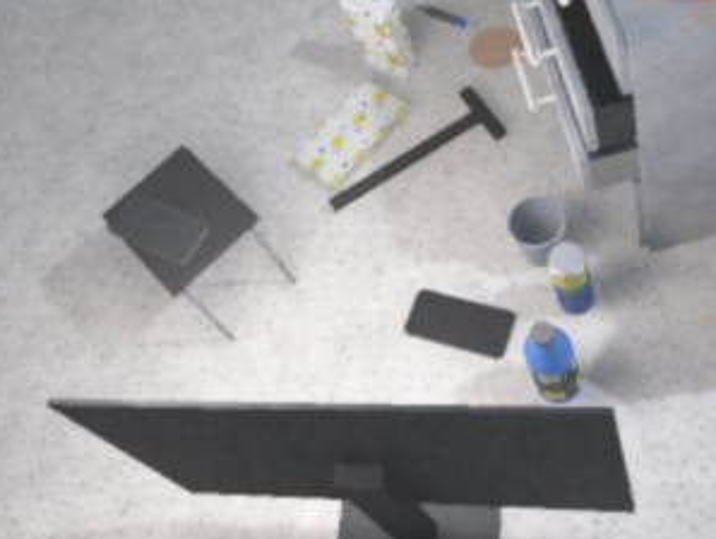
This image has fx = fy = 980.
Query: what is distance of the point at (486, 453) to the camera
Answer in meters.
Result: It's 1.02 meters away.
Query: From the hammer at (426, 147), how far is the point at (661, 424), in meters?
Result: My estimate is 0.57 meters.
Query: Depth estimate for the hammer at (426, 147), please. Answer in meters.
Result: Somewhere near 1.59 meters.
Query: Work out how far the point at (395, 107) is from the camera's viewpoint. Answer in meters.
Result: 1.64 meters from the camera.
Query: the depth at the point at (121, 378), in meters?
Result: The camera is 1.59 meters from the point at (121, 378).
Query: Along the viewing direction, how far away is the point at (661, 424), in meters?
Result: Around 1.31 meters.
